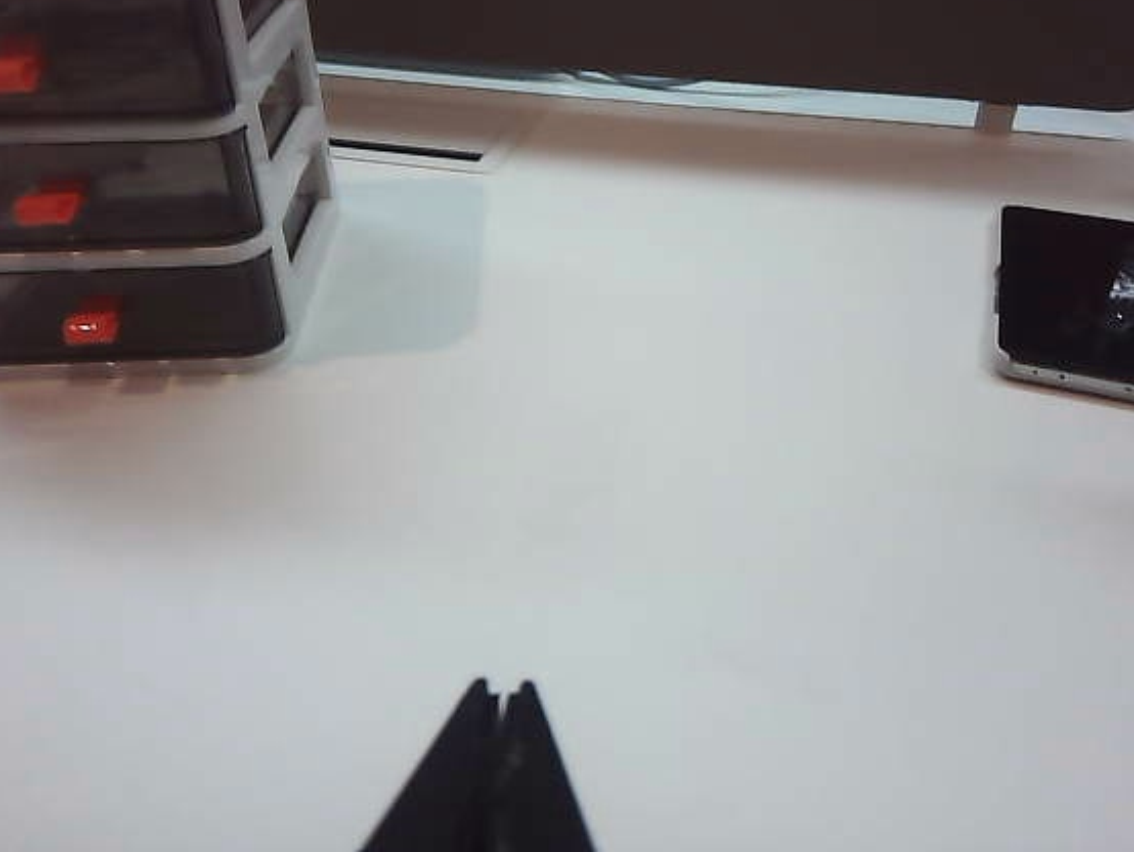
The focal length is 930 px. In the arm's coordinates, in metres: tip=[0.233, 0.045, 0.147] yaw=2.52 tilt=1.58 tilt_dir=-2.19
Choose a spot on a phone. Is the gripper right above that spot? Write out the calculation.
Phone: at (1087, 310)
Spot straight below the gripper: below the image
Gap right in the image ≈ 0.220 m
Gap up in the image ≈ 0.302 m
Image right, in the arm's axes = (cos(yaw), sin(yaw)) = (cos(2.52), sin(2.52)) = (-0.813, 0.582)
Image up, in the arm's axes = (-sin(yaw), cos(yaw)) = (-0.582, -0.813)
Move = gap right · image right + gap up · image up = 0.220 · (-0.813, 0.582) + 0.302 · (-0.582, -0.813) = (-0.355, -0.117) m
Target = tip + move = (0.233, 0.045) + (-0.355, -0.117) = (-0.122, -0.072) m
Length of the move = √((-0.355)² + (-0.117)²) = 0.374 m
Lined up (within 0.02 m)? 0.374 ≥ 0.02, so no
